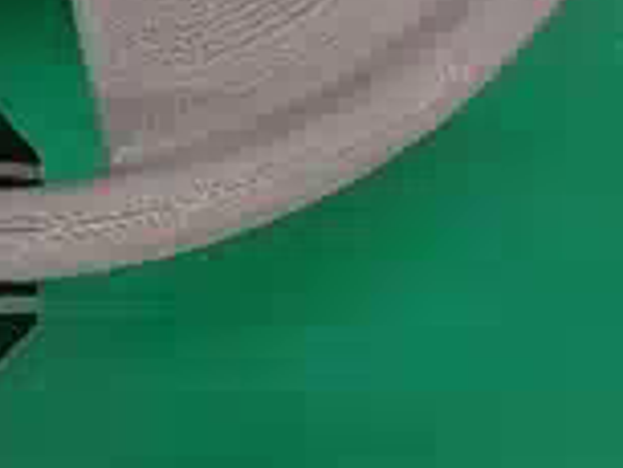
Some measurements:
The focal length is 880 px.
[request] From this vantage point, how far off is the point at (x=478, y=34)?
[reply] 5.9 inches
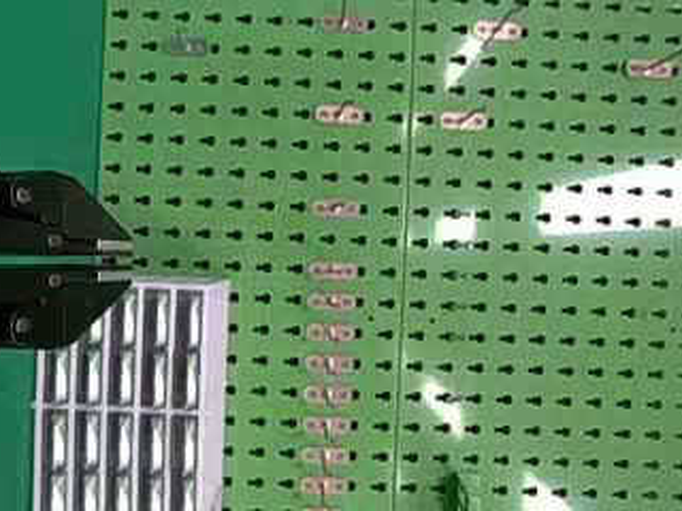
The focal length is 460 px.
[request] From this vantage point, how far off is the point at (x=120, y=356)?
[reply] 22.3 inches
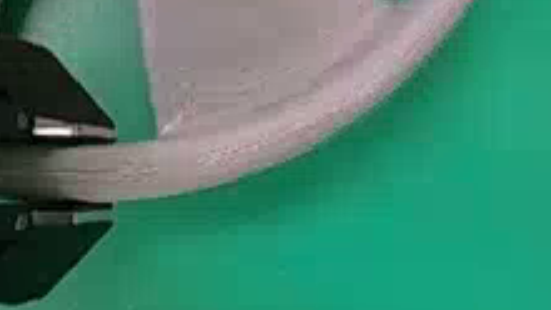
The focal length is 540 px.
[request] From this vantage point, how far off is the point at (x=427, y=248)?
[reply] 9.2 inches
